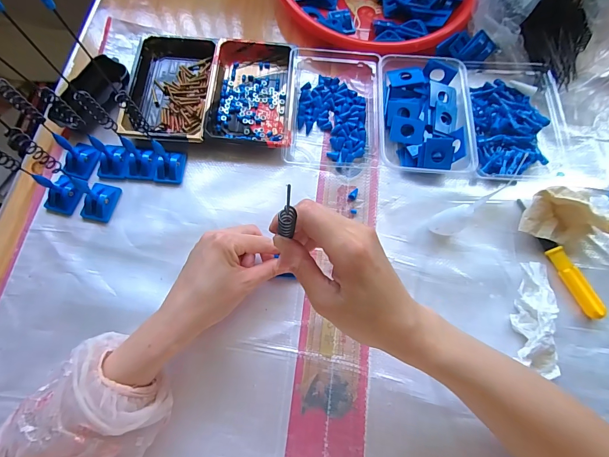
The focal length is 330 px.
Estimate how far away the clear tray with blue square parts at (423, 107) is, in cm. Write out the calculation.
Opposite edges: (430, 57), (430, 173)
Actual span ≈ 14.7 cm
Apparent span = 173 − 57 = 116 px
Depth = focal length × actual span ÷ apparent span = 330 × 14.7 ÷ 116 = 41.8 cm
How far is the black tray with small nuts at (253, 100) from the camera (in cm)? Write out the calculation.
Opposite edges: (248, 41), (248, 142)
Actual span ≈ 13.2 cm
Apparent span = 142 − 41 = 101 px
Depth = focal length × actual span ÷ apparent span = 330 × 13.2 ÷ 101 = 43.1 cm
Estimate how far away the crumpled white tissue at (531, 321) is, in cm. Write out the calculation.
Opposite edges: (539, 262), (542, 376)
Actual span ≈ 11.9 cm
Apparent span = √((542 − 539)² + (376 − 262)²) = 114 px
Depth = focal length × actual span ÷ apparent span = 330 × 11.9 ÷ 114 = 34.4 cm
